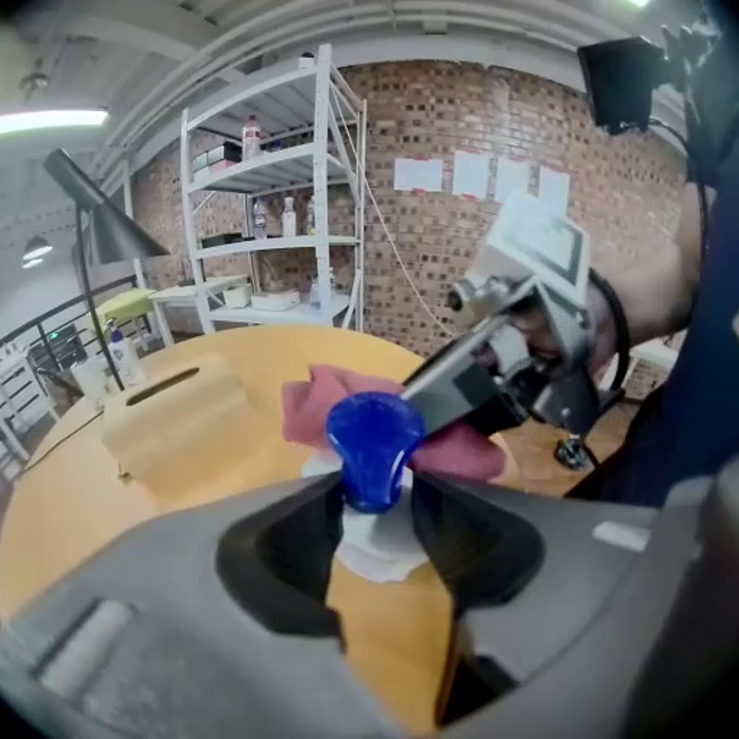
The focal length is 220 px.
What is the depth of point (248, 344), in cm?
56.0
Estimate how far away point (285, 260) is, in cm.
153.5
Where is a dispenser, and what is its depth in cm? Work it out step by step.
Position in the image: (373, 440)
Edge pixels: (363, 392), (397, 500)
Span in pixels = √((397 - 363)² + (500 - 392)²) = 113 px
True span ≈ 5.3 cm
Distance from the camera = focal length × true span / span in pixels = 220 × 5.3 / 113 = 10.3 cm
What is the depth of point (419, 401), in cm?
11.6
